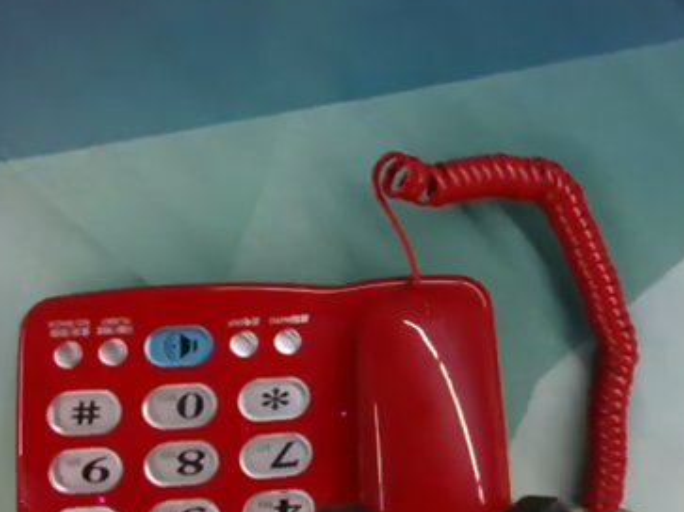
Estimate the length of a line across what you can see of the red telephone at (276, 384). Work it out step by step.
True size: about 21.1 cm
Edges: (17, 447), (624, 302)
Size in the image = sqrt((624 - 17)^2 + (447 - 302)^2) = 624 px
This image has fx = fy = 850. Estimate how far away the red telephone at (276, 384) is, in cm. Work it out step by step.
Depth = focal length * true size / size in the image = 850 * 21.1 / 624 = 28.7 cm
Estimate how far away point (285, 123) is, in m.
0.30
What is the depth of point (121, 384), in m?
0.28
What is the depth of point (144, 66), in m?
0.30
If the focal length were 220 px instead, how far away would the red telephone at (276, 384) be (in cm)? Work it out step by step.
Depth = focal length * true size / size in the image = 220 * 21.1 / 624 = 7.4 cm
